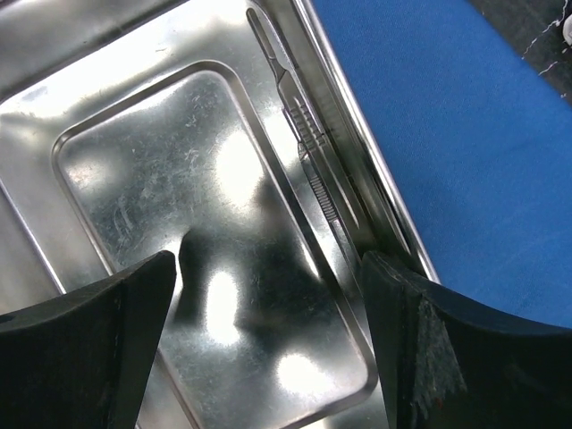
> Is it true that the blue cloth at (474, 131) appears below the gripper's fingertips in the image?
No.
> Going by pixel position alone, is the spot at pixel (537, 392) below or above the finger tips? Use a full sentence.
In the photo, the spot at pixel (537, 392) is below the finger tips.
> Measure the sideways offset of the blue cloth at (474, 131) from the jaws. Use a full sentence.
Laterally, the blue cloth at (474, 131) lies away from the gripper tips by 9.1 centimeters to the right.
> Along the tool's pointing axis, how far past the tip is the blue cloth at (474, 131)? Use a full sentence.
Counting only the direction the gripper points, the blue cloth at (474, 131) is ahead of the jaw tips by 4.2 centimeters.
